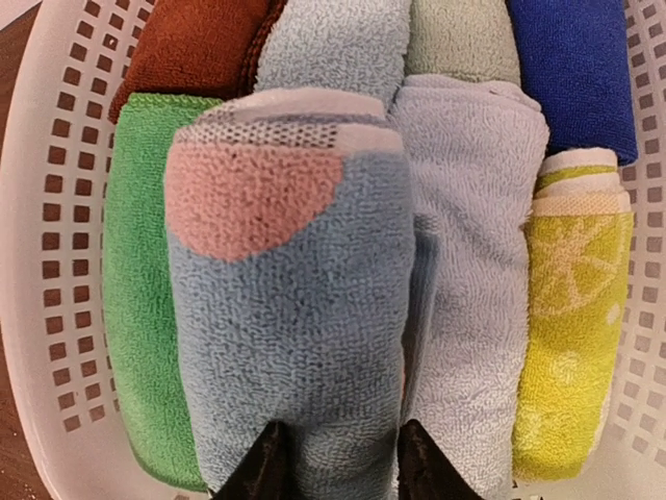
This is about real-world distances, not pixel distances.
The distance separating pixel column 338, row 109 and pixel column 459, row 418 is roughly 4.1 in.
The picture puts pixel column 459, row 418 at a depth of 4.3 in.
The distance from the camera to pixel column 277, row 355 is 3.0 in.
